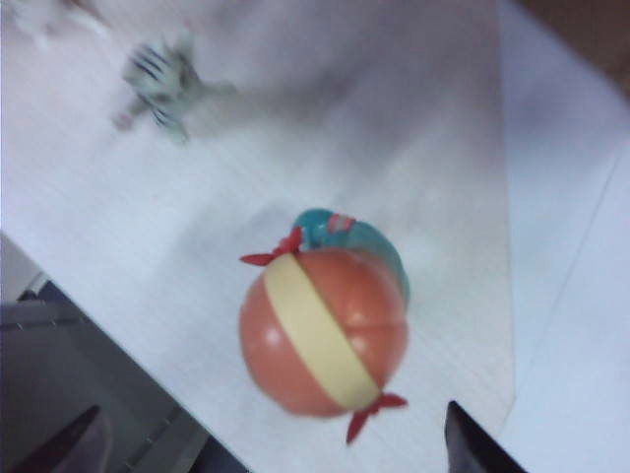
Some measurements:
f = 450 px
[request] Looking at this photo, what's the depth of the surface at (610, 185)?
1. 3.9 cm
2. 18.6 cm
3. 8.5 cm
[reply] 2
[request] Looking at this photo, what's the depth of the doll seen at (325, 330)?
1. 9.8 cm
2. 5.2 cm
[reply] 1
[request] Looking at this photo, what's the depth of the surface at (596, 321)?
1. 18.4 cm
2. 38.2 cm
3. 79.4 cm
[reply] 1
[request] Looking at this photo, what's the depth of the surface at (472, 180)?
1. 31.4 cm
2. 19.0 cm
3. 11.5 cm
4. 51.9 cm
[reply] 2
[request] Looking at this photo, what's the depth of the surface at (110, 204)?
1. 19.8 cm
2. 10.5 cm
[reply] 1
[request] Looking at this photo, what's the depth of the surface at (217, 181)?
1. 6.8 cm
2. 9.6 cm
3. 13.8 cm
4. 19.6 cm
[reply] 4
